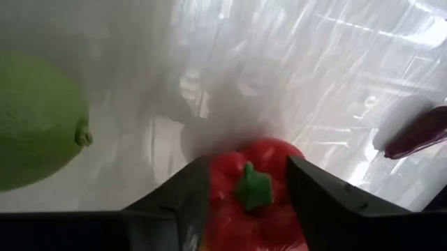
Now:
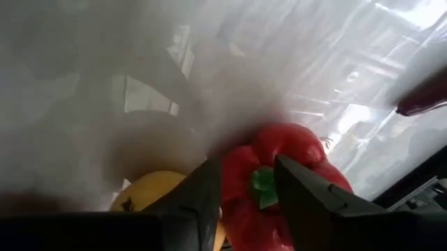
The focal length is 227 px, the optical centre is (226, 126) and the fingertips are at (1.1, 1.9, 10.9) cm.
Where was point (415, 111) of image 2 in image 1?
[400, 155]
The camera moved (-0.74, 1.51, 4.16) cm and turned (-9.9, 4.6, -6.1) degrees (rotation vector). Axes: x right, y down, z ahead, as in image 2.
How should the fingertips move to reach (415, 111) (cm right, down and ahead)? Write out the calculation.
Same point in image 1: (400, 155)
Lens distortion: small
With the camera's turn undone = (400, 155) rotated by (9.9, -4.6, 6.1) degrees = (369, 131)
Disparity in x = 369 - 415 = -46 px
Pixels from centre = 369 - 226 = 143 px
Depth = (focal length * move right - pixels from centre * move ahead) / disparity = (227 * (-0.74) - 143 * 4.16) / (-46) = (-167.98 - 594.88) / (-46) = -762.86 / (-46) = 16.6 cm
Right of the camera ≈ 14.1 cm
Down from the camera ≈ -1.1 cm
From the fingertips = (right, down, depth) - fingertips = (14.1, -1.1, 16.6) - (1.1, 1.9, 10.9) = (13.0, -3.0, 5.7) cm
If I closed now, would that point be between the fingertips? no
